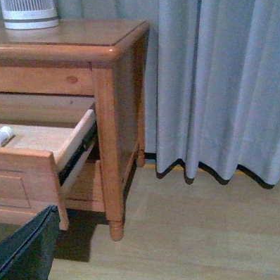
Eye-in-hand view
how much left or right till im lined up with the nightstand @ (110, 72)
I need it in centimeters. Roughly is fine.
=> About 8 centimeters left, I think.
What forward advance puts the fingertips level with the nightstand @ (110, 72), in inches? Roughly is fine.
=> Around 17 inches to go.
